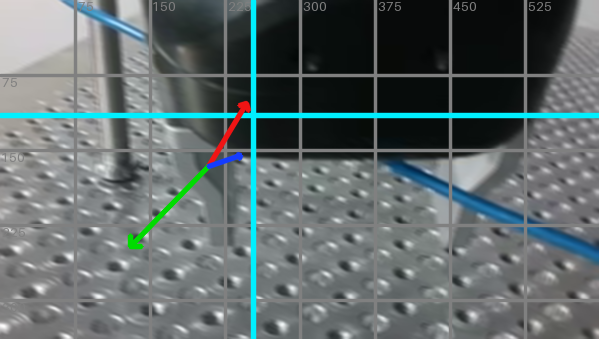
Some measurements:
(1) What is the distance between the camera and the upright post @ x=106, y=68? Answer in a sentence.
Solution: From the viewpoint of this photo, the upright post @ x=106, y=68 is 24.7 centimeters away.
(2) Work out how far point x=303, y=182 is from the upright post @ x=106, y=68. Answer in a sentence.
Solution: The distance separating point x=303, y=182 and the upright post @ x=106, y=68 is roughly 9.9 centimeters.
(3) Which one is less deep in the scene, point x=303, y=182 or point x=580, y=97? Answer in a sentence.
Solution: The nearer to the camera, of point x=303, y=182 and point x=580, y=97, is point x=303, y=182.
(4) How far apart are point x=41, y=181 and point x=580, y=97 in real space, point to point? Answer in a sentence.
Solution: Point x=41, y=181 and point x=580, y=97 are 36.1 centimeters apart.
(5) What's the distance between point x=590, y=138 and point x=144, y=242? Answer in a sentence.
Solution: The estimated distance from point x=144, y=242 to point x=590, y=138 is 27.0 centimeters.
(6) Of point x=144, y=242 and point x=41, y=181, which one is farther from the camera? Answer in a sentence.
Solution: Between point x=41, y=181 and point x=144, y=242, the one lying at greater depth is point x=41, y=181.
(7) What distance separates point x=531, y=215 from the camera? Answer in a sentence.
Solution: In camera coordinates, point x=531, y=215 has a depth of 25.9 centimeters.
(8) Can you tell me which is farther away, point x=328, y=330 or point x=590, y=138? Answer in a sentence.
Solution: Of point x=328, y=330 and point x=590, y=138, the one with the larger depth is point x=590, y=138.
